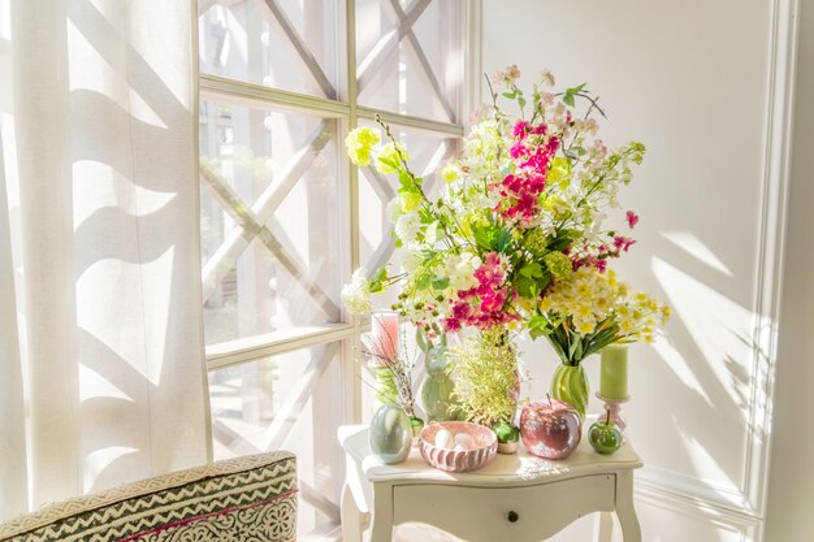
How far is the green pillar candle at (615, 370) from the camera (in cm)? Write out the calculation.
Edge pixels: (613, 345), (614, 402)
Real size ~ 14.0 cm
Size in pixels = sqrt((614 - 613)**2 + (402 - 345)**2) = 57 px
Focal length ~ 550 px
Depth = focal length * real size / size in pixels = 550 * 14.0 / 57 = 135.1 cm
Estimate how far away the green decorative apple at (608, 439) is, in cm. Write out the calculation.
Edge pixels: (587, 437), (623, 437)
Real size ~ 8.0 cm
Size in pixels = 623 - 587 = 36 px
Depth = focal length * real size / size in pixels = 550 * 8.0 / 36 = 122.2 cm
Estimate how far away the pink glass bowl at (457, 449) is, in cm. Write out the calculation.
Edge pixels: (418, 446), (497, 446)
Real size ~ 16.8 cm
Size in pixels = 497 - 418 = 79 px
Depth = focal length * real size / size in pixels = 550 * 16.8 / 79 = 117.0 cm
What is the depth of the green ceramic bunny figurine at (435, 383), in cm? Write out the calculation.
Edge pixels: (434, 346), (439, 421)
Real size ~ 17.9 cm
Size in pixels = sqrt((439 - 434)**2 + (421 - 346)**2) = 75 px
Depth = focal length * real size / size in pixels = 550 * 17.9 / 75 = 131.3 cm
